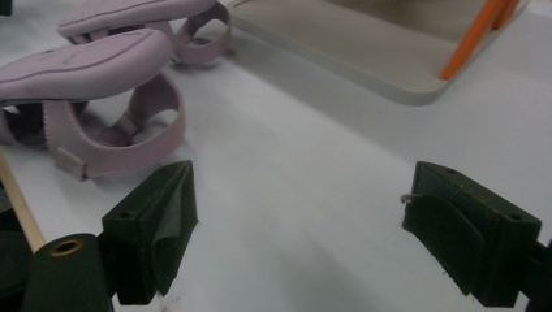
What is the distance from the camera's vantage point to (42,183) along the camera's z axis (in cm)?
17.6

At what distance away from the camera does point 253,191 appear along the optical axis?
6.61 inches

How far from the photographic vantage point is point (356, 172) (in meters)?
0.175

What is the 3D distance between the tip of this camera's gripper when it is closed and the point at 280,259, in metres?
0.055

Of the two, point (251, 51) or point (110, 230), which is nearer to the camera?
point (110, 230)

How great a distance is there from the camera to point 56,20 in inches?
13.02

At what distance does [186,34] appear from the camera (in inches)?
10.67

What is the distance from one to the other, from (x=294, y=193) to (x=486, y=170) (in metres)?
0.120

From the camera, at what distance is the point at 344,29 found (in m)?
0.279

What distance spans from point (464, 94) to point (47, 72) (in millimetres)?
269

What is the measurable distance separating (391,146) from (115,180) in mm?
179

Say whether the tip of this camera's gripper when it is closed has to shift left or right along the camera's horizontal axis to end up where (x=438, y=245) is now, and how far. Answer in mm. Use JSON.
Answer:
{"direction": "right", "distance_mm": 39}

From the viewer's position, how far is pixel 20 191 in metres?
0.174

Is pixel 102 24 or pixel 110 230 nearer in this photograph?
pixel 110 230

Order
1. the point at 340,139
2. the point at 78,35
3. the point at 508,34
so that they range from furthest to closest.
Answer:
the point at 508,34 → the point at 78,35 → the point at 340,139

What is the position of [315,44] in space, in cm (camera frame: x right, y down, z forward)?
(3.7, -10.2, 25.9)

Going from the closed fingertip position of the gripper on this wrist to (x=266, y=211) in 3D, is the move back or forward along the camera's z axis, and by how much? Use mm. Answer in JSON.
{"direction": "forward", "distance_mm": 47}

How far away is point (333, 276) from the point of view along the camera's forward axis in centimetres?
13.6

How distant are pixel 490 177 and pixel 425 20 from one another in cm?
19.1

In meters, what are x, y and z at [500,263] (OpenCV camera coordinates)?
(0.051, 0.025, 0.064)

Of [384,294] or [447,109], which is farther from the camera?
[447,109]

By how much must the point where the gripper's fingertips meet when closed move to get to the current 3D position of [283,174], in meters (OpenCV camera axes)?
(-0.004, 0.005, 0.063)

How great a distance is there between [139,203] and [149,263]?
0.57 inches

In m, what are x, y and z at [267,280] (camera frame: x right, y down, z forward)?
(-0.004, 0.060, 0.136)

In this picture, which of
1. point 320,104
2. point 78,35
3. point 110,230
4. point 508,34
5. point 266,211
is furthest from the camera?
point 508,34

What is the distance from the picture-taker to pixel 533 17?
29.7 cm

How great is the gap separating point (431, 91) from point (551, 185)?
90mm
